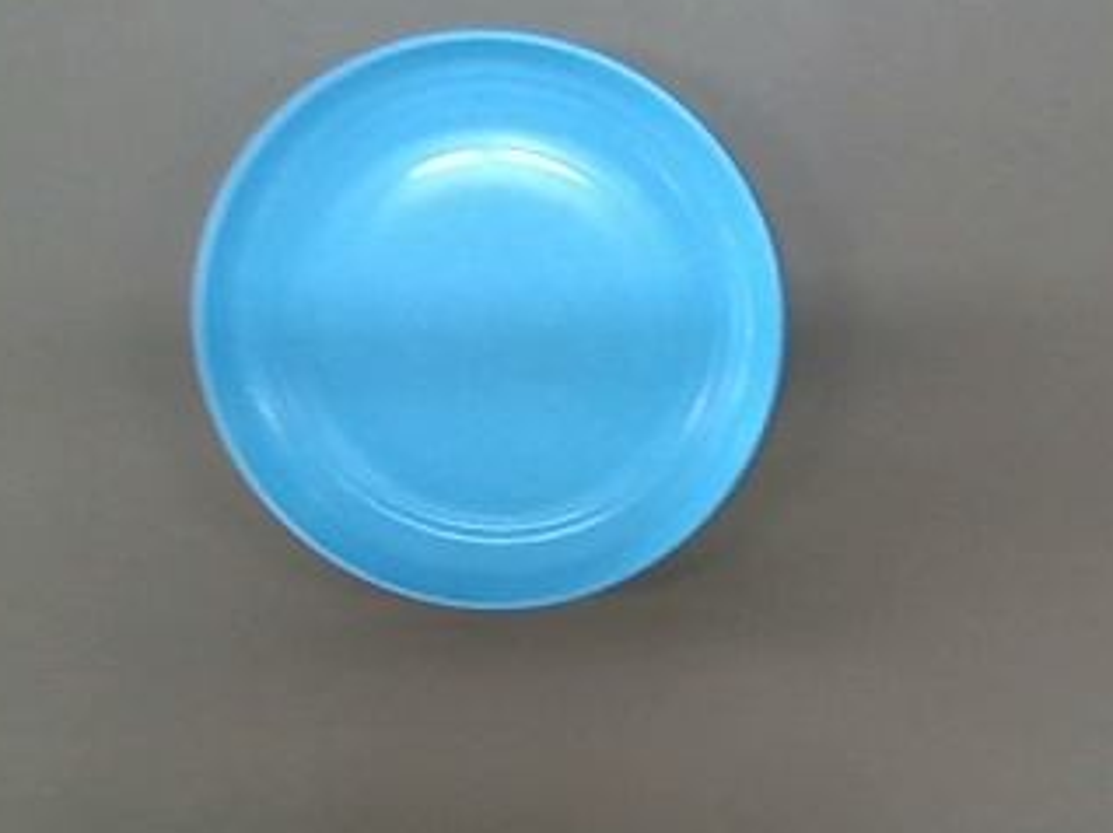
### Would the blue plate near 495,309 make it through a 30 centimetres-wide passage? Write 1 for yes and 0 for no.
1

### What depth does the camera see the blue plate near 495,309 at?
It's about 474 millimetres away.

